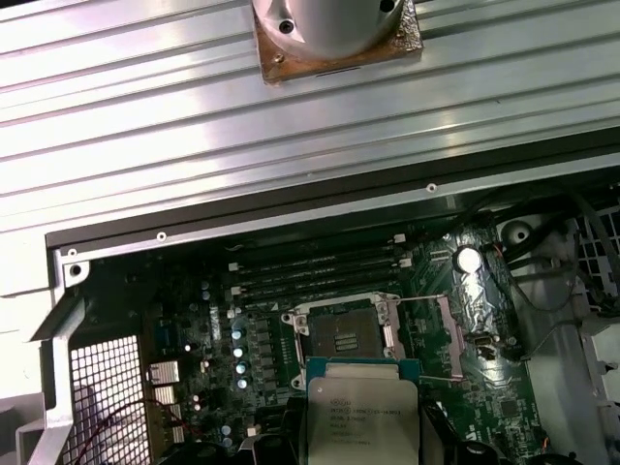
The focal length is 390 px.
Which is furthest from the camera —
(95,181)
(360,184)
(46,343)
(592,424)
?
(95,181)

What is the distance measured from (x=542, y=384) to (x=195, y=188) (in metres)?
0.358

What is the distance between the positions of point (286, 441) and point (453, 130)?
326mm

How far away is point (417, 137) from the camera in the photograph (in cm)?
36.5

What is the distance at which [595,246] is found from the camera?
298mm

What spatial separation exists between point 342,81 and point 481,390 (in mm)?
305

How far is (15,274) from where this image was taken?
20.1cm

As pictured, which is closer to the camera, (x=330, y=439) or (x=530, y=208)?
(x=330, y=439)

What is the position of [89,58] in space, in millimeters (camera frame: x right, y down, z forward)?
(-232, -187, 401)

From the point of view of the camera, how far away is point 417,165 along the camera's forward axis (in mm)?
188

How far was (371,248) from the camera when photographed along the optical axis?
330mm

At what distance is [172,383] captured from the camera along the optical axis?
312mm

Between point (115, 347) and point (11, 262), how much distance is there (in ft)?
0.339

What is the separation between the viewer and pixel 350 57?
14.47 inches

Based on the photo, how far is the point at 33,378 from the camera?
0.211 metres

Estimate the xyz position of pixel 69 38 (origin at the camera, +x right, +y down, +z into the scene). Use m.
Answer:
(-0.256, -0.211, 0.406)

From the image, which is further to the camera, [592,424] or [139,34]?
[139,34]
